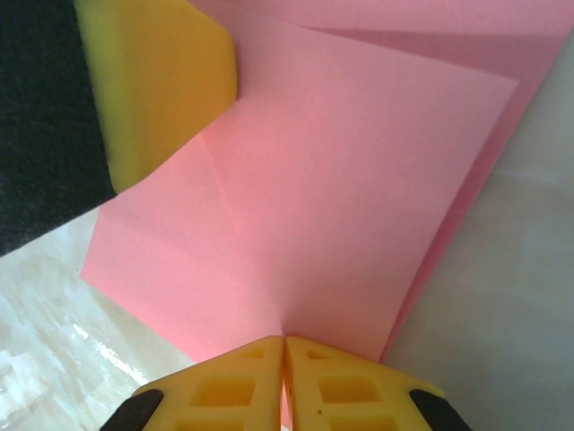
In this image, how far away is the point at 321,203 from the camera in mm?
79

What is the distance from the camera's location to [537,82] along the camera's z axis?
2.20 inches

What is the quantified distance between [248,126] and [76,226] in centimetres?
8.6

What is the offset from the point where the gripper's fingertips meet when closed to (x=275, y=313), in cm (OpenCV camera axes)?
(-0.4, -1.1, -0.1)

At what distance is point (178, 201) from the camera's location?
0.099 metres

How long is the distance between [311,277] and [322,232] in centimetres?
1.2

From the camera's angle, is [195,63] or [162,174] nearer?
[195,63]

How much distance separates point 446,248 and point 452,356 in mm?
23

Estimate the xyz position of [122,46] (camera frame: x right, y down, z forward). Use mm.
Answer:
(-20, -21, 43)

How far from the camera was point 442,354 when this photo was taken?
0.241 ft

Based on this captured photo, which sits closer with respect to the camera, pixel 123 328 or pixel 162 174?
pixel 162 174

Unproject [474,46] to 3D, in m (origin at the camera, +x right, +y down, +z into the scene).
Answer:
(0.032, -0.029, 0.059)

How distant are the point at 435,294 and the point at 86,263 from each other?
12.1 centimetres

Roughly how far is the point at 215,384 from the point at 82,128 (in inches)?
2.11

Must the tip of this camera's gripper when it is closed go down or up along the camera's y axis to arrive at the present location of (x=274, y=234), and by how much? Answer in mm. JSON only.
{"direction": "up", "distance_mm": 32}

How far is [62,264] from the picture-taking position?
140 millimetres

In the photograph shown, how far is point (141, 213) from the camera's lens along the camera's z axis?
109 millimetres

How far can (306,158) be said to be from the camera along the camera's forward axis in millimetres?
78

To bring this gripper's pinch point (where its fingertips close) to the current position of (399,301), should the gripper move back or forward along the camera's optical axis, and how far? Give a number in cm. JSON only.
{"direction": "back", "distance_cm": 1.8}

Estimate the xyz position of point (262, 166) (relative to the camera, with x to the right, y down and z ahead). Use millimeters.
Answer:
(-6, -13, 84)

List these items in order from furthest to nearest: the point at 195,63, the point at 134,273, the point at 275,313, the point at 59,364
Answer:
the point at 59,364
the point at 134,273
the point at 275,313
the point at 195,63

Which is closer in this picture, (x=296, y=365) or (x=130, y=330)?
(x=296, y=365)

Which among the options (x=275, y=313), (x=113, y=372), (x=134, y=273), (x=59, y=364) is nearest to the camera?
(x=275, y=313)

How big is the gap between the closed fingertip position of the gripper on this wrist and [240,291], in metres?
0.021

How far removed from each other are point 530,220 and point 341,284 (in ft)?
0.128

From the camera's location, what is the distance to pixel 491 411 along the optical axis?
2.79 inches

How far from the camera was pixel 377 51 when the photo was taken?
0.066 meters
